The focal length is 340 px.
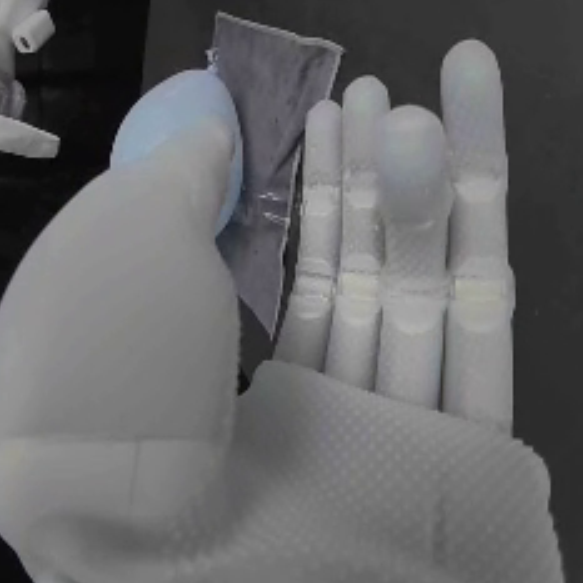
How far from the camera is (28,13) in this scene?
26.2cm

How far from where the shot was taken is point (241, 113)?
452 millimetres

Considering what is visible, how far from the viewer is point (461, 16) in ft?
0.669

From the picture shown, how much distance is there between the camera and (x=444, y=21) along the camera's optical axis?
0.708ft

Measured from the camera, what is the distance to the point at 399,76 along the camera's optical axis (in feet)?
0.851

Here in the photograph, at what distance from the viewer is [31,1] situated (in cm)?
25.8

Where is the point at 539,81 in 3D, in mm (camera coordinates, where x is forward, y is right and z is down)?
(176, 171, -102)

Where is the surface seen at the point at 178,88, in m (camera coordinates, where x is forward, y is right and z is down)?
(0.357, -0.134, -0.192)

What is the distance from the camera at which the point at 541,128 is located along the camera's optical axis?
0.183 meters

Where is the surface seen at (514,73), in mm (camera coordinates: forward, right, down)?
(188, 160, -112)

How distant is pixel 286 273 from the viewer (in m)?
0.425

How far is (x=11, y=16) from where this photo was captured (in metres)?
0.247
